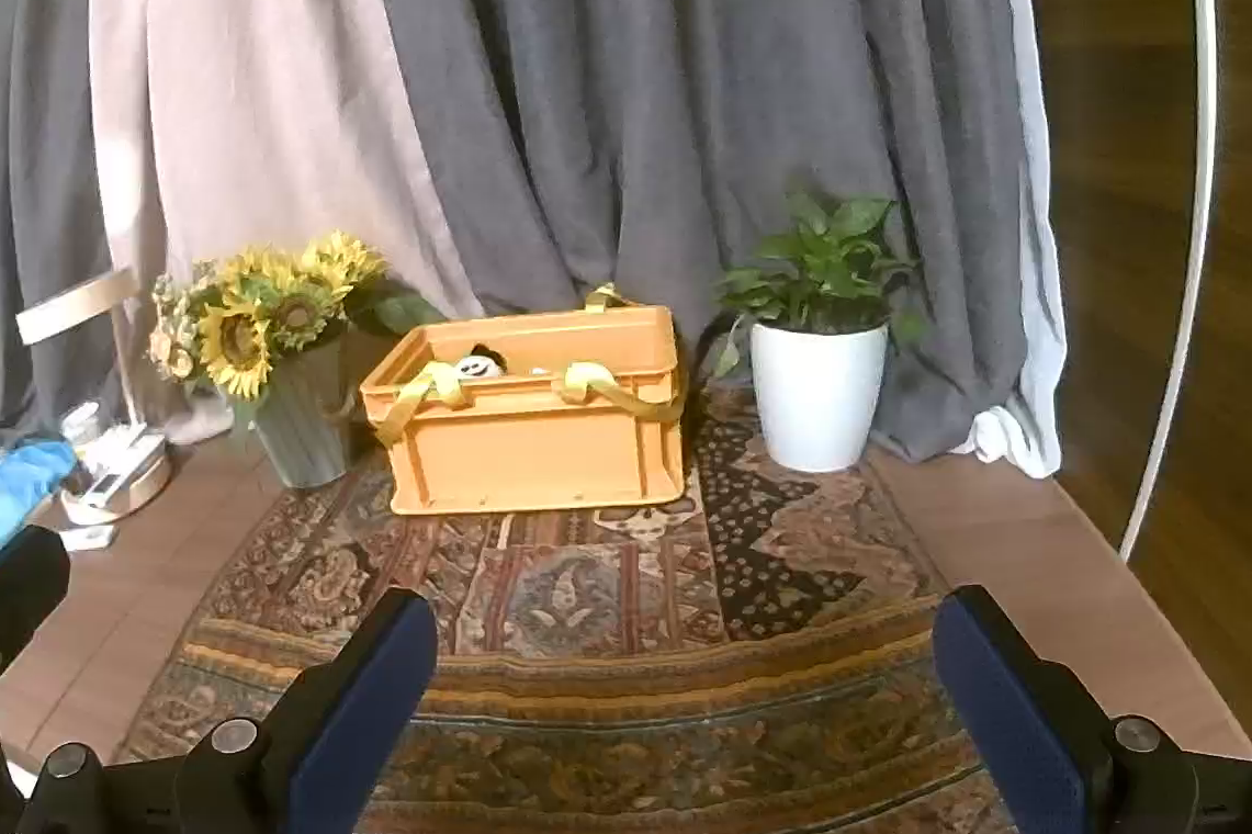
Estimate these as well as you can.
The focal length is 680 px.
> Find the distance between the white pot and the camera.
Somewhere near 63.8 cm.
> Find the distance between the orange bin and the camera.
Somewhere near 60.4 cm.
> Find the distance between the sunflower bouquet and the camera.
Somewhere near 53.9 cm.
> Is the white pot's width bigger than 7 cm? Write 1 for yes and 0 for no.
1
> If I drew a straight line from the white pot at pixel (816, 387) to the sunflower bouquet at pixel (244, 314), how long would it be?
approx 55.6 cm
